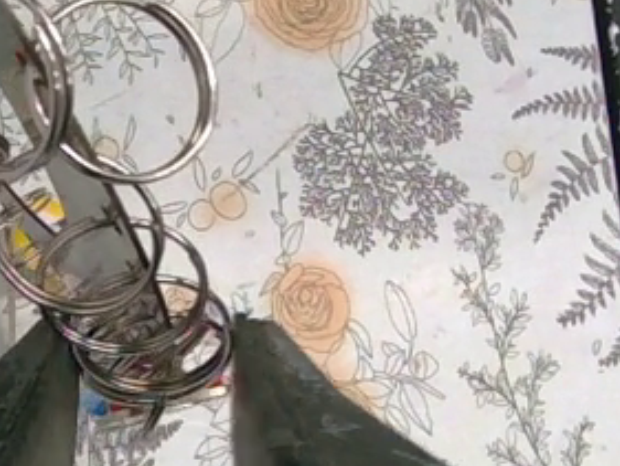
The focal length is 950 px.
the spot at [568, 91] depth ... 35.0 centimetres.
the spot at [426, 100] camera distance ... 33.2 centimetres.
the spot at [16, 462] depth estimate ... 8.7 centimetres.
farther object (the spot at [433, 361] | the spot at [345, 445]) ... The spot at [433, 361].
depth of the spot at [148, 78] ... 30.4 centimetres.
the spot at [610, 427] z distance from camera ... 33.0 centimetres.
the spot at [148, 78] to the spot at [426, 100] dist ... 9.6 centimetres.
